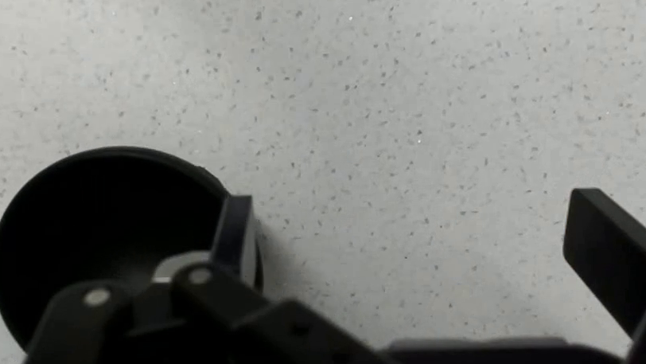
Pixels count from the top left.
* **point (180, 115) depth (from camera):** 0.30 m
* **point (444, 313) depth (from camera):** 0.33 m
* **point (396, 39) depth (from camera):** 0.29 m
* **point (476, 187) depth (from camera):** 0.31 m
* **point (506, 199) depth (from camera):** 0.32 m
